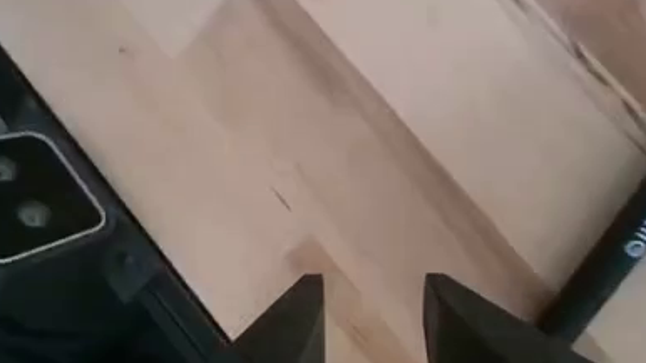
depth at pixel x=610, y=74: 12.5 cm
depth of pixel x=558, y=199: 13.4 cm
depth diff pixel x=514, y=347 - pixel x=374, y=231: -8.4 cm
